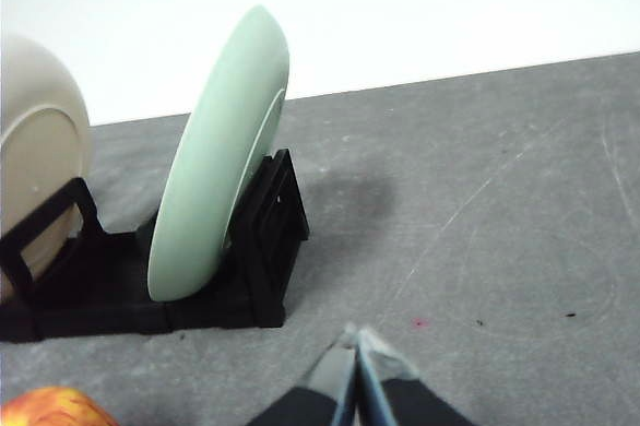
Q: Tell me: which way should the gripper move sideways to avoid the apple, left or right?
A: right
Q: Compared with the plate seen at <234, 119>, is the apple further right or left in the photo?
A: left
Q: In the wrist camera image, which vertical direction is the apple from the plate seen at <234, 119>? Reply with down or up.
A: down
